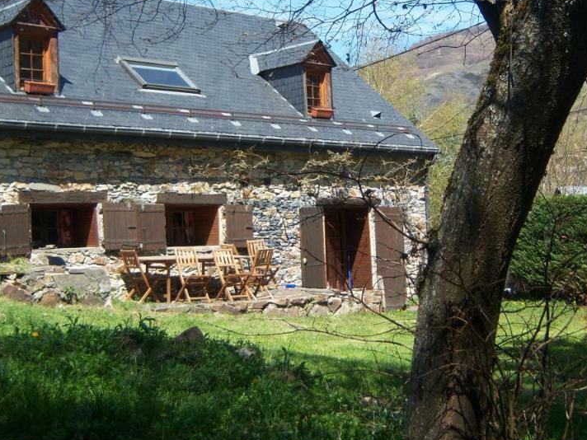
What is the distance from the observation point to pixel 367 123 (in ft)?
59.9

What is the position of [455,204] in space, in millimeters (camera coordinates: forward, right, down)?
(3533, 704, -66)

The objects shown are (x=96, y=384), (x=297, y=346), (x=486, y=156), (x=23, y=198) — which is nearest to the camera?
(x=486, y=156)

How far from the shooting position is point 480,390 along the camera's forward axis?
344cm

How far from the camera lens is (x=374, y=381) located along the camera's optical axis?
598 centimetres

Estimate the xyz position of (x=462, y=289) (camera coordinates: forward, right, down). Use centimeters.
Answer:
(348, 72, 30)

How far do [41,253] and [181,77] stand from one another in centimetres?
486

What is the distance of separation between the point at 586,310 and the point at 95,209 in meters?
8.31

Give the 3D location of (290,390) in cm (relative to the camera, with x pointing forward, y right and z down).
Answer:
(518, -2, 106)

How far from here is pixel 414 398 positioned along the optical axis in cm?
366

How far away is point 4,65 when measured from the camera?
550 inches

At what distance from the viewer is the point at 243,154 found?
1572 cm

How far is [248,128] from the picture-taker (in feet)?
52.0

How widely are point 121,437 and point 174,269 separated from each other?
35.6 feet

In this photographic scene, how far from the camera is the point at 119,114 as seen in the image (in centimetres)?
1431

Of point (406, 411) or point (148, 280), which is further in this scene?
point (148, 280)

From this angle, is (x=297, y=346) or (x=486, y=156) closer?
(x=486, y=156)

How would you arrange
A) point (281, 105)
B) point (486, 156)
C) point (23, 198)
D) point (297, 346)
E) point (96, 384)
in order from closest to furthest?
point (486, 156) < point (96, 384) < point (297, 346) < point (23, 198) < point (281, 105)

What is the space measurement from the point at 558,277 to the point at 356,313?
11796 mm

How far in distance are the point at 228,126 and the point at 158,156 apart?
154 cm

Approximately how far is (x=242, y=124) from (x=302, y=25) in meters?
10.3

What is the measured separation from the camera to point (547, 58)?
327 centimetres

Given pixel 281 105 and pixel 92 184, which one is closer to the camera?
pixel 92 184
